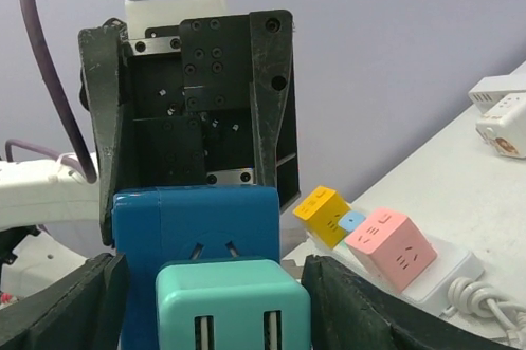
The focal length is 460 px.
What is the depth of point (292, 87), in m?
0.245
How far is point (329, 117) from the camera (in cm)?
74.8
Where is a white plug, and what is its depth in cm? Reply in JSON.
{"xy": [519, 124], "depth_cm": 52.9}
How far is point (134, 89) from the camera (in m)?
0.266
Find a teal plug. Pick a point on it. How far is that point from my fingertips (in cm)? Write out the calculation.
Where the fingertips would meet: at (215, 261), depth ≈ 14.9 cm
Teal plug: at (235, 306), depth ≈ 11.0 cm
Ahead = object depth - fingertip depth = 11.0 - 14.9 = -3.9 cm
Right of the fingertips ≈ 0.6 cm
Down from the fingertips ≈ 0.6 cm
Distance = √(ahead² + right² + down²) = √((-3.9)² + 0.6² + 0.6²) = 4.0 cm
